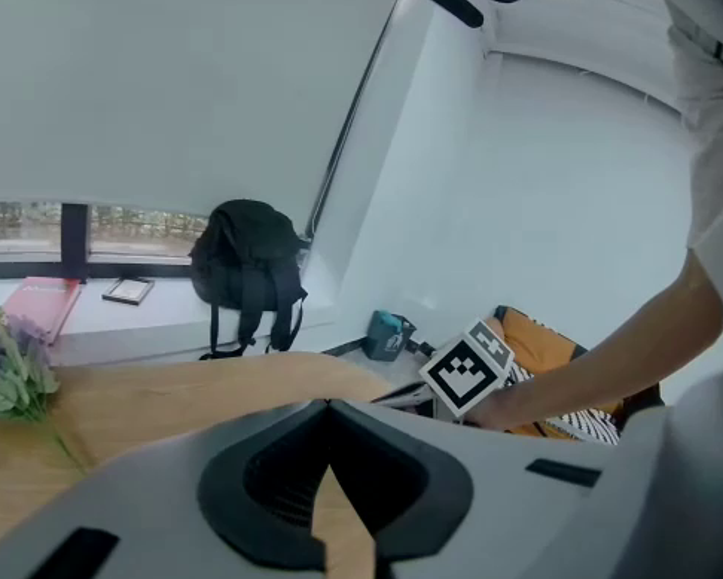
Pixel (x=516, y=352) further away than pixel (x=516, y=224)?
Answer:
No
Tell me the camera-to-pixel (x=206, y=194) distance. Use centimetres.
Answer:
Around 56.1 centimetres
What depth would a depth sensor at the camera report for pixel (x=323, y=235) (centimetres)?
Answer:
Around 101.6 centimetres
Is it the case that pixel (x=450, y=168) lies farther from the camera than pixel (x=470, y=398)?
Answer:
Yes
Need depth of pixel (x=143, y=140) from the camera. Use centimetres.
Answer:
Around 34.9 centimetres
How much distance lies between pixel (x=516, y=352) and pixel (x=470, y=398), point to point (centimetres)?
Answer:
Around 134.1 centimetres
